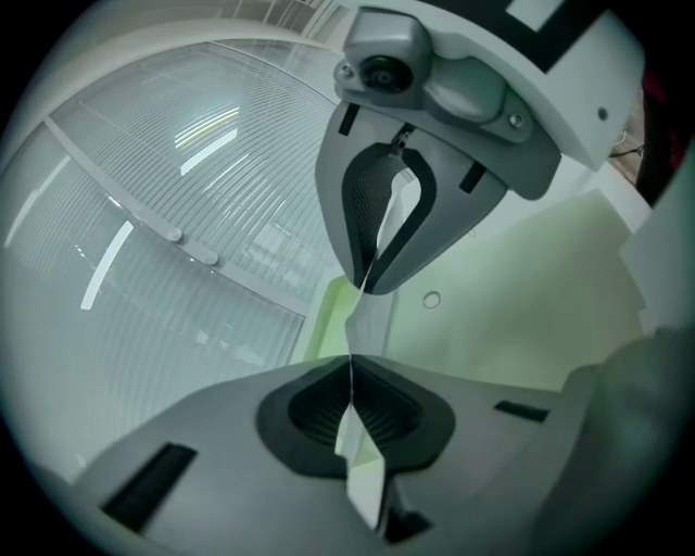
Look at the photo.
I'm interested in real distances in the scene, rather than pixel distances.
Q1. I'm wondering how far the spot at pixel x=265, y=336 is from the spot at pixel x=494, y=204. A rough figure will do. Tell me briefly.
A1. Around 37 centimetres, point to point.

Q2. Which is at a greater distance from the camera, the spot at pixel x=311, y=159 or the spot at pixel x=431, y=136? Tell me briefly.
A2. The spot at pixel x=311, y=159.

Q3. What is the distance between the camera and the spot at pixel x=494, y=204? A rough figure will do. Tell me briefly.
A3. About 7 centimetres.

Q4. Depth reading at the spot at pixel x=265, y=336? A rough figure will do. Tell me briefly.
A4. 29 centimetres or so.

Q5. Compared with the spot at pixel x=377, y=196, is the spot at pixel x=371, y=142 farther from the camera? Yes or no?
A5. no

Q6. Find the distance between the spot at pixel x=377, y=196 and the spot at pixel x=245, y=253. A rough figure will do. Tell me briefly.
A6. About 31 centimetres apart.

